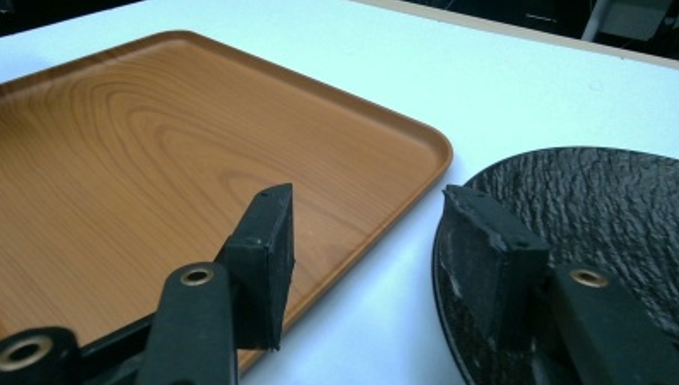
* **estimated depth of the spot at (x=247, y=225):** 8.0 cm
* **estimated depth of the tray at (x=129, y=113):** 31.3 cm
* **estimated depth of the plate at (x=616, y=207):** 20.7 cm
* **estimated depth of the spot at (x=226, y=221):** 21.7 cm
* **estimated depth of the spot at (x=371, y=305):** 17.9 cm
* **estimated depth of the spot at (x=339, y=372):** 15.7 cm
